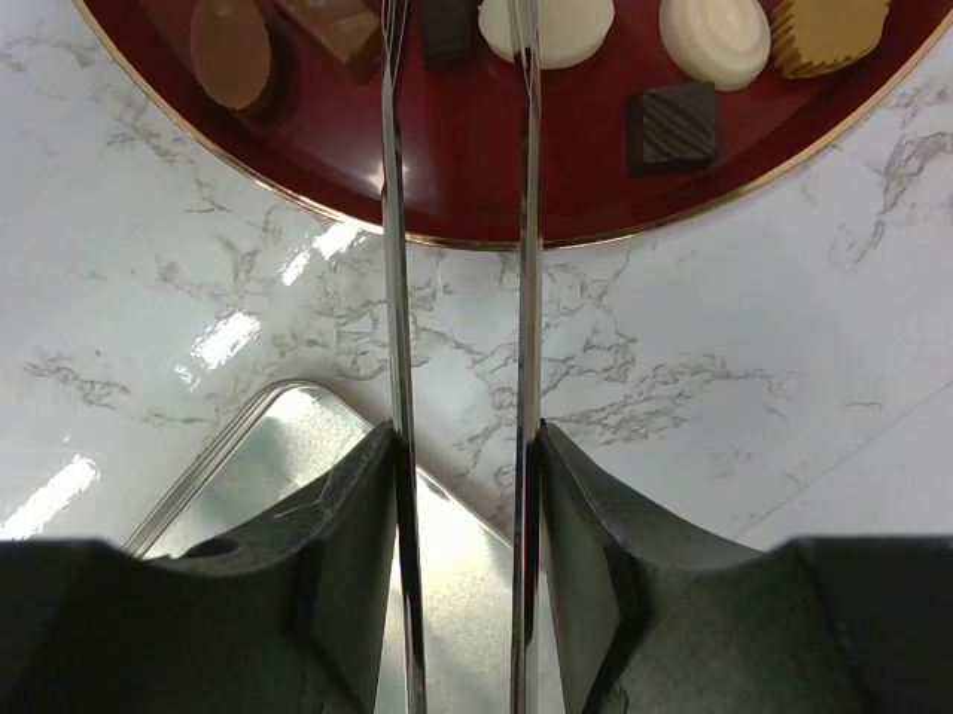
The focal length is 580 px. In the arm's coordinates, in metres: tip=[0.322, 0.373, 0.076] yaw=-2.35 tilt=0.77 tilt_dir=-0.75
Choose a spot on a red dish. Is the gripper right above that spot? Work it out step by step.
Red dish: pixel (313, 149)
Spot straight below the gripper: (473, 399)
Offset right in the picture ≈ -0.052 m
Offset up in the picture ≈ 0.087 m
Picture right, in the arm's axes = (cos(yaw), sin(yaw)) = (cos(-2.35), sin(-2.35)) = (-0.703, -0.711)
Picture up, in the arm's axes = (-sin(yaw), cos(yaw)) = (0.711, -0.703)
Move = offset right · picture right + offset up · picture up = -0.052 · (-0.703, -0.711) + 0.087 · (0.711, -0.703) = (0.098, -0.024) m
Target = tip + move = (0.322, 0.373) + (0.098, -0.024) = (0.420, 0.349) m
Length of the move = √(0.098² + (-0.024)²) = 0.101 m
Lined up (within 0.02 m)? 0.101 ≥ 0.02, so no
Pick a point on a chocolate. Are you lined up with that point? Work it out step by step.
Chocolate: pixel (670, 119)
Spot straight below the gripper: (473, 399)
Offset right in the picture ≈ 0.062 m
Offset up in the picture ≈ 0.089 m
Picture right, in the arm's axes = (cos(yaw), sin(yaw)) = (cos(-2.35), sin(-2.35)) = (-0.703, -0.711)
Picture up, in the arm's axes = (-sin(yaw), cos(yaw)) = (0.711, -0.703)
Move = offset right · picture right + offset up · picture up = 0.062 · (-0.703, -0.711) + 0.089 · (0.711, -0.703) = (0.020, -0.107) m
Target = tip + move = (0.322, 0.373) + (0.020, -0.107) = (0.342, 0.266) m
Length of the move = √(0.020² + (-0.107)²) = 0.109 m
Lined up (within 0.02 m)? 0.109 ≥ 0.02, so no
